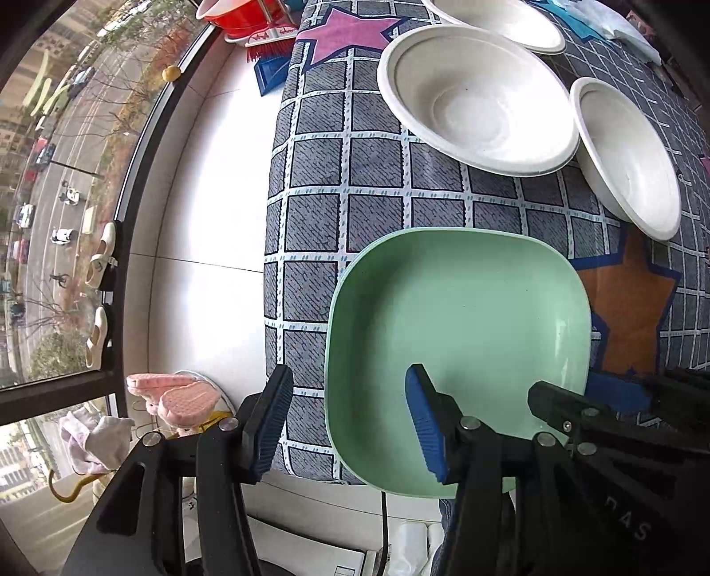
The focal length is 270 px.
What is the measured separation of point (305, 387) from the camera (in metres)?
0.19

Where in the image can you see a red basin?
(247,18)

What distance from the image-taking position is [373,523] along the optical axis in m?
0.71

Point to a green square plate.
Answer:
(456, 335)
